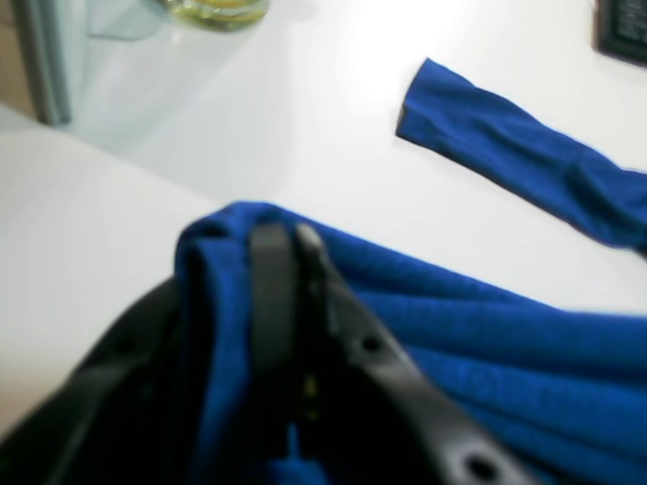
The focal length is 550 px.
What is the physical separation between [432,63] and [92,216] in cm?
33.4

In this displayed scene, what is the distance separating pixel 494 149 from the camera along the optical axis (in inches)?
19.51

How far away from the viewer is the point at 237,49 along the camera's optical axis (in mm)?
492

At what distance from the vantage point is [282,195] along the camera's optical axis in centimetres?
41.6

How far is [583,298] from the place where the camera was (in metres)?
0.432

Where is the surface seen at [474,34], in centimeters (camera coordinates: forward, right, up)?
(57.3, 14.2, 19.9)

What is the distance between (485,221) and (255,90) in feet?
0.706

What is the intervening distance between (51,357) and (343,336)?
288 mm

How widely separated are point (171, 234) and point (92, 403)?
1.046 ft

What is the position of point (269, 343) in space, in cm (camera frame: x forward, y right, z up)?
(9.6, -1.0, -1.8)

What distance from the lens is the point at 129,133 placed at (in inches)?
16.44

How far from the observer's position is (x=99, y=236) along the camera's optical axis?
0.364 meters

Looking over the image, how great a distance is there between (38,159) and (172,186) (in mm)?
100

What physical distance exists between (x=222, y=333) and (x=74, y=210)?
32.3cm

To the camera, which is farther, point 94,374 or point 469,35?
point 469,35

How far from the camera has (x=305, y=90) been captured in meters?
0.482

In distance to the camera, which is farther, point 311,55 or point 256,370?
point 311,55

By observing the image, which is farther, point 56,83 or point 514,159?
point 514,159

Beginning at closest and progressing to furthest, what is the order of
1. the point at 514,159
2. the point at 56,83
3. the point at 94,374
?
the point at 94,374, the point at 56,83, the point at 514,159

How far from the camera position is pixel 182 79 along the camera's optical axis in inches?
18.09

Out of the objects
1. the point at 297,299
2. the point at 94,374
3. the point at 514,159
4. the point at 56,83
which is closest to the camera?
the point at 94,374

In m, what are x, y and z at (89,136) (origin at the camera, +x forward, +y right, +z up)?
(0.406, -0.178, 0.080)

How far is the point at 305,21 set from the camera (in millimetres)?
532
